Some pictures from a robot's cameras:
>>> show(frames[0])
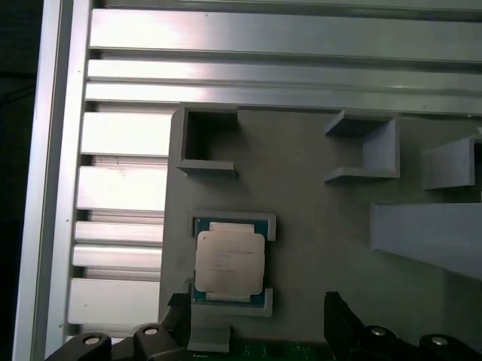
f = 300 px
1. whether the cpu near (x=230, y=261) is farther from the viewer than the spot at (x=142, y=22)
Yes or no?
no
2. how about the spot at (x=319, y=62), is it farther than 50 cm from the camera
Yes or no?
no
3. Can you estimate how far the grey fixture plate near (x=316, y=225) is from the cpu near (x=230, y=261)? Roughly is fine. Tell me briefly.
Looks like 6 cm.
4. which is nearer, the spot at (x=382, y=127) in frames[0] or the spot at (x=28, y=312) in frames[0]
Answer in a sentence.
The spot at (x=382, y=127) in frames[0] is closer to the camera.
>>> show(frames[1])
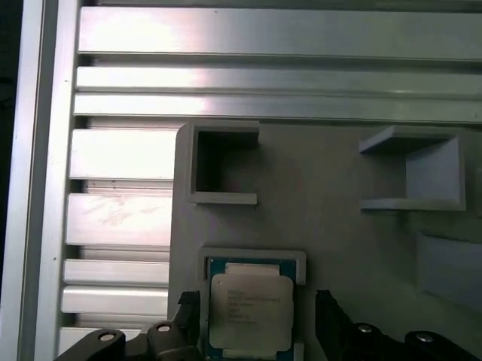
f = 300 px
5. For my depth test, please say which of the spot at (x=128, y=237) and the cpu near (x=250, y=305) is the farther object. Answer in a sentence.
My answer is the spot at (x=128, y=237).
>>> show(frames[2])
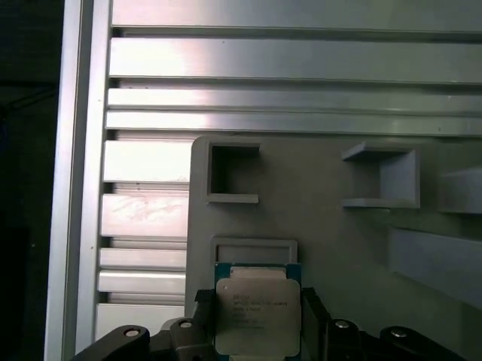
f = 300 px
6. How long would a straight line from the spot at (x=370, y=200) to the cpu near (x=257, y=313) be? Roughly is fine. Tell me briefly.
Around 9 cm.
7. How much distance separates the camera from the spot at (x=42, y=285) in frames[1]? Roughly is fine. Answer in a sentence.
The spot at (x=42, y=285) in frames[1] sits about 18 cm away.
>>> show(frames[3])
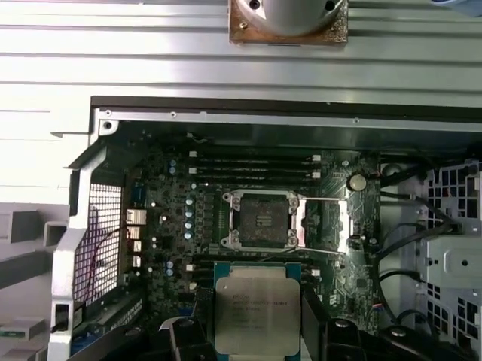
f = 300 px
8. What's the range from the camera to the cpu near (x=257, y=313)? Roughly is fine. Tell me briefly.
Maybe 15 cm.
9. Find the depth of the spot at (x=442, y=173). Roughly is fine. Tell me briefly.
Roughly 35 cm.
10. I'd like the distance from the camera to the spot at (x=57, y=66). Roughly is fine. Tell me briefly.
About 41 cm from the camera.
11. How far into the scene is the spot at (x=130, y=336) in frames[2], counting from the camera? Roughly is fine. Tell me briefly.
10 cm or so.
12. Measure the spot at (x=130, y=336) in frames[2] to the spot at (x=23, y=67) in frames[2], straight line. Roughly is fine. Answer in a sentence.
I get 136 cm.
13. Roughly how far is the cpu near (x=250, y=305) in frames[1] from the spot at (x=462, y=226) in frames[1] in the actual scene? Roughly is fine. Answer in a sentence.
I get 13 cm.
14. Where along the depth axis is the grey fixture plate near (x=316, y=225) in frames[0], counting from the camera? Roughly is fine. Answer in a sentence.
It's about 20 cm away.
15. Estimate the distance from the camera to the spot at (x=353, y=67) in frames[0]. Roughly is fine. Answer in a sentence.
The camera is 22 cm from the spot at (x=353, y=67) in frames[0].
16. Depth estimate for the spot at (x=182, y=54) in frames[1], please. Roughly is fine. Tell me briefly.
Looks like 19 cm.
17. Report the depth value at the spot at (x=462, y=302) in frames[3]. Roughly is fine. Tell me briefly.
Around 31 cm.
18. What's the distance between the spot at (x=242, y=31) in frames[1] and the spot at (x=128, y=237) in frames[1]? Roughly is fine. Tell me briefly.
Roughly 15 cm in a straight line.
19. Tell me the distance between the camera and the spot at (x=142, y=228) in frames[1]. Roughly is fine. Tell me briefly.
About 18 cm from the camera.
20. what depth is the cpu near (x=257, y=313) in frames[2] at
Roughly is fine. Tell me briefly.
Somewhere near 15 cm.
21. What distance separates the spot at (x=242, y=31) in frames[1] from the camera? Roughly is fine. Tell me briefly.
19 cm, roughly.
